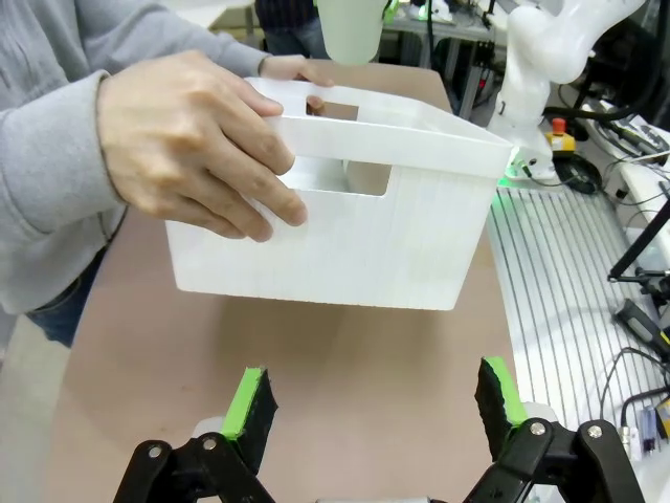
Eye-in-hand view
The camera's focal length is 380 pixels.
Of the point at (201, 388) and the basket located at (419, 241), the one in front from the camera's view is the basket located at (419, 241).
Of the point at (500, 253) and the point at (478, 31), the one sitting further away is the point at (478, 31).
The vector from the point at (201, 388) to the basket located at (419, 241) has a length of 304 millimetres.
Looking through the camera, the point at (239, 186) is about 194 millimetres away.
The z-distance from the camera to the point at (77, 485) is 321 millimetres.
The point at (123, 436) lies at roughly 368 millimetres from the camera.
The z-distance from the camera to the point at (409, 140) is 237 millimetres.
